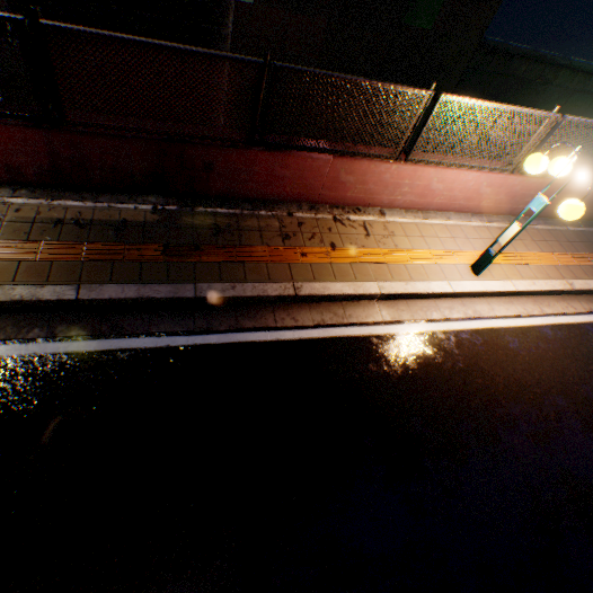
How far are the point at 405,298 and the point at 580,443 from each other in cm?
301

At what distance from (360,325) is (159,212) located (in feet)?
11.5

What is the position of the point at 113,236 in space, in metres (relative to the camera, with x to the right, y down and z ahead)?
(-2.56, -0.85, 4.97)

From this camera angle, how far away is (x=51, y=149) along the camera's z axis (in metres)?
4.67

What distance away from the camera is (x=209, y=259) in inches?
202

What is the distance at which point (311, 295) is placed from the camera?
208 inches

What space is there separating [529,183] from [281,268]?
549cm

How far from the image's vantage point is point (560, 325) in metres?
6.52

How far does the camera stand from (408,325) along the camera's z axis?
5.64 metres

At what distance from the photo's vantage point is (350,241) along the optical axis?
6.13 metres

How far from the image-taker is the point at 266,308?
515cm

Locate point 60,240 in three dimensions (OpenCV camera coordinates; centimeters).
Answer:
(-314, -75, 472)

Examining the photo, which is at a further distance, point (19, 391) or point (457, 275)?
point (457, 275)

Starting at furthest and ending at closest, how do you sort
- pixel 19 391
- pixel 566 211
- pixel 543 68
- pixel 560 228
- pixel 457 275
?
pixel 543 68 → pixel 560 228 → pixel 457 275 → pixel 566 211 → pixel 19 391

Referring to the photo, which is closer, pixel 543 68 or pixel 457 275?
pixel 457 275

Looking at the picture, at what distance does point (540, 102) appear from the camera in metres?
21.1

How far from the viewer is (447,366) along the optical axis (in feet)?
17.6

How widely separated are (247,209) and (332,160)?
1601 millimetres

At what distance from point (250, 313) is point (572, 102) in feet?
88.7

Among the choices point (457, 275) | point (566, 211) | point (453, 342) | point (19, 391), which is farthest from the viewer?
point (457, 275)

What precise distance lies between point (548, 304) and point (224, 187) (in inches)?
245

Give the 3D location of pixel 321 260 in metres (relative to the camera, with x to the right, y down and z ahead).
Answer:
(0.40, -0.57, 5.68)

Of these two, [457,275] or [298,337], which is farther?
[457,275]
